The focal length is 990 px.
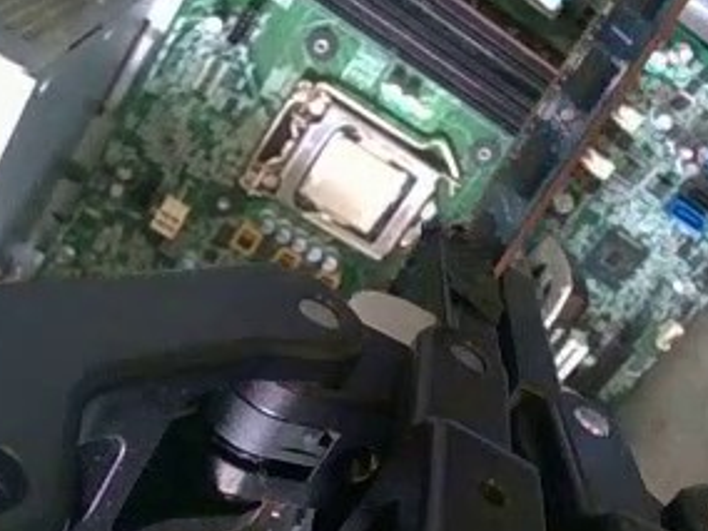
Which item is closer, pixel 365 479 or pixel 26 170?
pixel 365 479

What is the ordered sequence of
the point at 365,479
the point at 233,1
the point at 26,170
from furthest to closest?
the point at 233,1, the point at 26,170, the point at 365,479

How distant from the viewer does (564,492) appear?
0.11 metres

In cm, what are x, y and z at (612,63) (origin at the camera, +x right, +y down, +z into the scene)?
(4.1, -3.2, 15.5)

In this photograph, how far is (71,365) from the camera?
8.4 cm

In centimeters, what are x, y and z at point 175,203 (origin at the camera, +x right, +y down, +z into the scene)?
(-7.0, -2.4, 40.4)

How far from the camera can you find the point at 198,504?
10.3cm

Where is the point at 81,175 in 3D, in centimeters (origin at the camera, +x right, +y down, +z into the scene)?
(-10.8, -3.5, 40.8)

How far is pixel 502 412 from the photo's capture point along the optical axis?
4.35 inches

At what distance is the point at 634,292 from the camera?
16.22 inches

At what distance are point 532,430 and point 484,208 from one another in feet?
0.17

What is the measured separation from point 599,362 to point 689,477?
73 mm

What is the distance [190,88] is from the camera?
386 millimetres

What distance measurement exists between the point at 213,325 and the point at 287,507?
0.03 metres

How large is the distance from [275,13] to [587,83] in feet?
0.76

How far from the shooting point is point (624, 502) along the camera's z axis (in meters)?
0.11

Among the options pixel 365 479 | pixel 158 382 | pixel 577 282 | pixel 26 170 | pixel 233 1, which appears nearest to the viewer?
pixel 158 382

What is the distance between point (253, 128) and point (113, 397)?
312 mm

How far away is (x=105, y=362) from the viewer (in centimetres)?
8.7

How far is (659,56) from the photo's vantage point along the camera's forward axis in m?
0.36

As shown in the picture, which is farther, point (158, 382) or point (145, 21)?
point (145, 21)

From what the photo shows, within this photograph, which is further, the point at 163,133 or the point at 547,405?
the point at 163,133

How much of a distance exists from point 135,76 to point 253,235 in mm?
75
